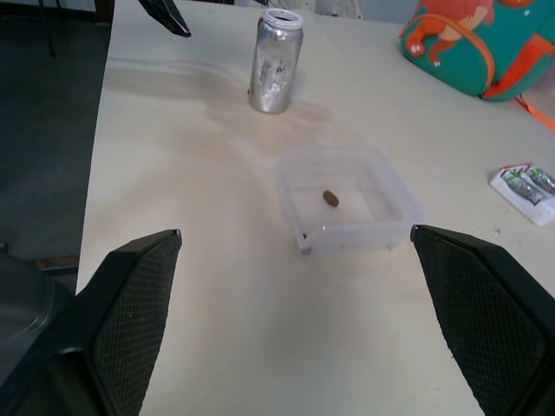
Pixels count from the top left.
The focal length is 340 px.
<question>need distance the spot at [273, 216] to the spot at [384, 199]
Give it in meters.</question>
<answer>~0.124 meters</answer>
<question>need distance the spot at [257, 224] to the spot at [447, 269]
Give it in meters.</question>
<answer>~0.218 meters</answer>
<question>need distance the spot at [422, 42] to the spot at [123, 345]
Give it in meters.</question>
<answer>~0.713 meters</answer>
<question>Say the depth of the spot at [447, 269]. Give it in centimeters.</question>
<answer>It's about 8.5 centimeters away.</answer>
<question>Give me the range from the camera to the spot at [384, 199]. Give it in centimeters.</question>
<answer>That's 35.2 centimeters.</answer>
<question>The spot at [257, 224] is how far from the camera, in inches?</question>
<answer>It's roughly 11.6 inches from the lens.</answer>
